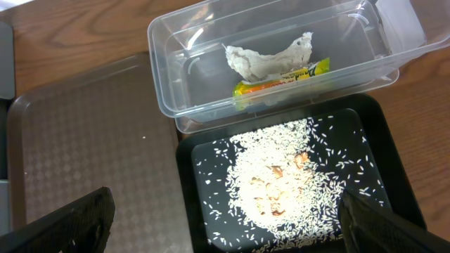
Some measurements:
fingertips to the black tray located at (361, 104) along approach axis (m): 0.219
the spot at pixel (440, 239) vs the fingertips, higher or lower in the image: lower
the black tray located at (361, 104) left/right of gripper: right
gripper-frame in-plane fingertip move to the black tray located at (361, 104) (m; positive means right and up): [0.185, -0.029]
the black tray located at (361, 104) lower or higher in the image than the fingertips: higher
